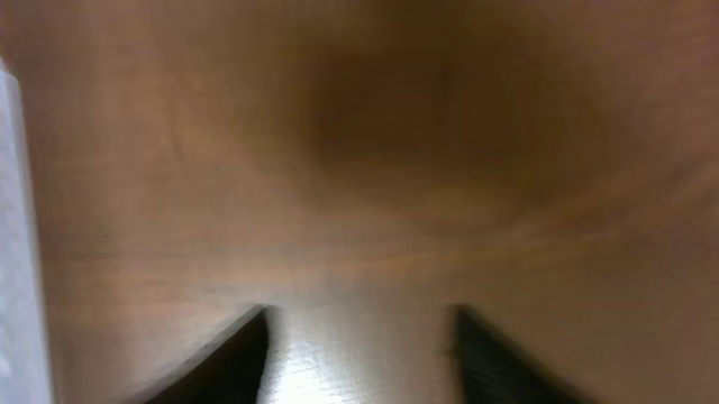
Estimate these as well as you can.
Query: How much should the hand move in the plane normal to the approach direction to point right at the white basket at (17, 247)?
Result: 16.3 centimetres to the left, 2.1 centimetres down
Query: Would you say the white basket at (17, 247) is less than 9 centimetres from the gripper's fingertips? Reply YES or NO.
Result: NO
